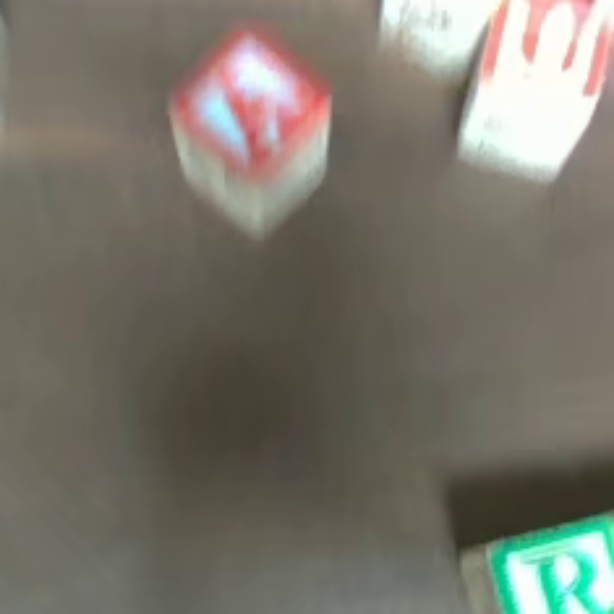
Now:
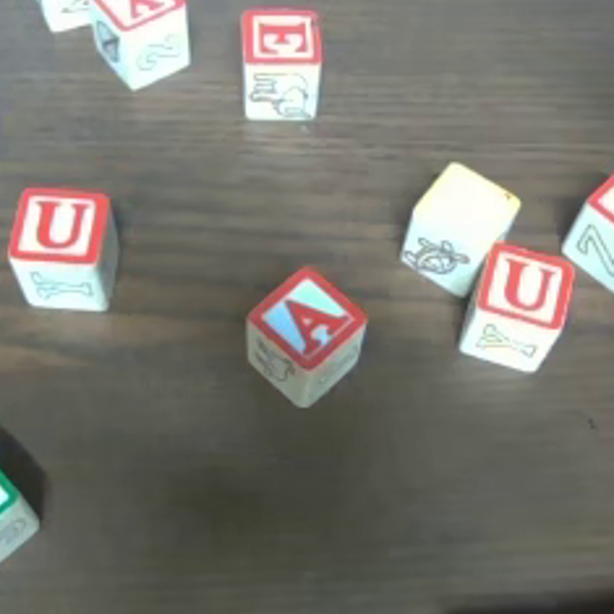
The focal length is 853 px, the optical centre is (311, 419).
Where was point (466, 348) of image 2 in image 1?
[469, 137]
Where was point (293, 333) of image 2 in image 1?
[234, 130]
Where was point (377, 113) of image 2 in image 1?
out of view
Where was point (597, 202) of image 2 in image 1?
out of view
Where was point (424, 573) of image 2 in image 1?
[416, 438]
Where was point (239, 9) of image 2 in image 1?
out of view
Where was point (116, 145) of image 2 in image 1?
out of view
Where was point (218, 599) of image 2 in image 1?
[157, 484]
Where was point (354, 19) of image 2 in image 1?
out of view
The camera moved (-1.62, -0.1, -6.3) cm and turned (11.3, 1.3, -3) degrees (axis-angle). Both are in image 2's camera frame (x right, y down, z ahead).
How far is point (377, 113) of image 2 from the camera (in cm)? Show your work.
Same point in image 1: out of view, so can't triangulate
Estimated depth: about 35.8 cm
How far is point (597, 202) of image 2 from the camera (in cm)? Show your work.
Same point in image 1: out of view, so can't triangulate
Estimated depth: about 30.7 cm
